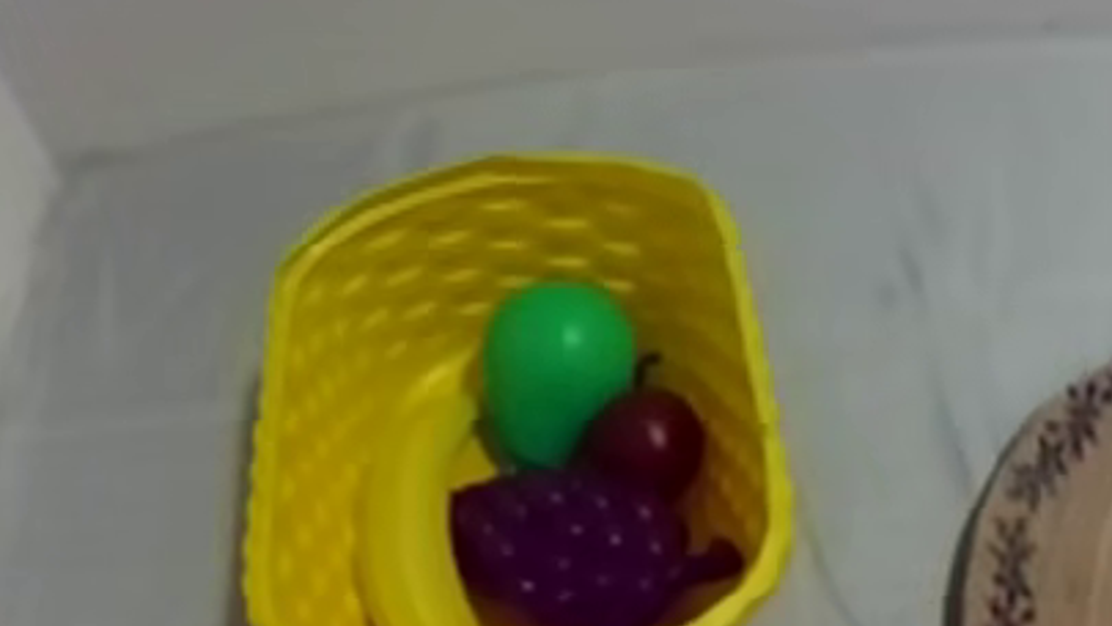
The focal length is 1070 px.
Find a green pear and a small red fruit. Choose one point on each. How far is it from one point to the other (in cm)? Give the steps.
Green pear: pixel (553, 366), depth ≈ 44.4 cm
Small red fruit: pixel (654, 437), depth ≈ 43.0 cm
Difference across the image ≈ 5.1 cm
Depth difference = 44.4 − 43.0 = 1.4 cm
Distance = √(difference across the image² + depth difference²) = √(5.1² + 1.4²) = 5.3 cm
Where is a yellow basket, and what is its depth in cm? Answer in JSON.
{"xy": [317, 388], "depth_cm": 42.0}
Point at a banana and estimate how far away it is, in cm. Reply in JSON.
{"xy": [410, 564], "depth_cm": 42.6}
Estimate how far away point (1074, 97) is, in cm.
57.1
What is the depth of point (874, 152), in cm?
56.5
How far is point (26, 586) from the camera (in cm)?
47.4
